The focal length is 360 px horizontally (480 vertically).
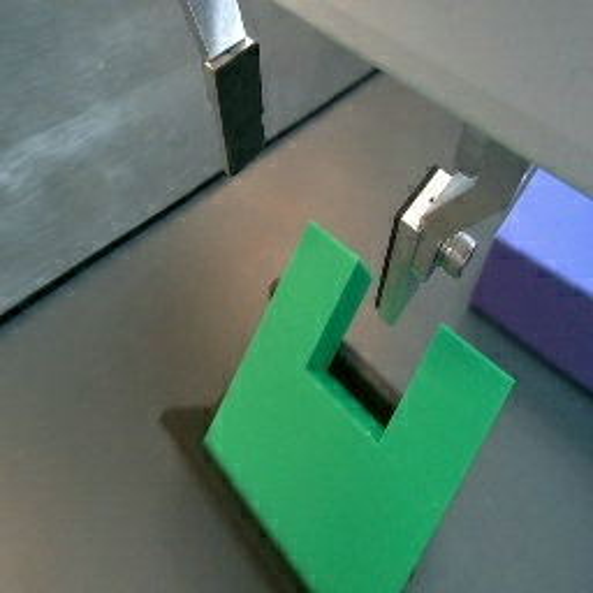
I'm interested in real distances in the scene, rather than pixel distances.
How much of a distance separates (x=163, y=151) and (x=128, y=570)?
25.1 centimetres

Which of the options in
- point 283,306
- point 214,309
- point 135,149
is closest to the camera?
point 283,306

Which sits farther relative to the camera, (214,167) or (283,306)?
(214,167)

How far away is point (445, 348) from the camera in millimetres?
145

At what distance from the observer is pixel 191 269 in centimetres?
29.3

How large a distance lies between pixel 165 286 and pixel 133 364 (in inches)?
2.22

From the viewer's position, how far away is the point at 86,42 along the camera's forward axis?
0.301m

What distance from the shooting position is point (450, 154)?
1.267 ft

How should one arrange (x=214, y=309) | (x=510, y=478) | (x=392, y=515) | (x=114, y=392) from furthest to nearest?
1. (x=214, y=309)
2. (x=114, y=392)
3. (x=510, y=478)
4. (x=392, y=515)

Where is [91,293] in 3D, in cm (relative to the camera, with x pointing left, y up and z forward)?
(15.4, 0.2, 27.8)

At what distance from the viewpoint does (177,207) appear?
1.097 feet

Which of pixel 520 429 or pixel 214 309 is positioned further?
pixel 214 309

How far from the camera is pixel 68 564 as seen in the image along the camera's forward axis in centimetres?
18.2

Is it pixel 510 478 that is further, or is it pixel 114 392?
pixel 114 392

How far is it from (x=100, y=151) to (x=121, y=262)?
0.239 ft

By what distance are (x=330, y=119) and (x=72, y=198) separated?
27.7 cm

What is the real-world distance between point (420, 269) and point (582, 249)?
177mm

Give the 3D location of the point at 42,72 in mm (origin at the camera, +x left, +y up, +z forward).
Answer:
(196, 133, 284)

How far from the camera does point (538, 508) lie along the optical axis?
7.86 inches

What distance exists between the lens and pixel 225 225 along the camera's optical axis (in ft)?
1.053

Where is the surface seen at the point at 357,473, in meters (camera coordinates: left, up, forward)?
(-0.029, -0.057, 0.153)

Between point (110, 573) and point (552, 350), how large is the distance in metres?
0.284

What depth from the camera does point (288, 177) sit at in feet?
1.181
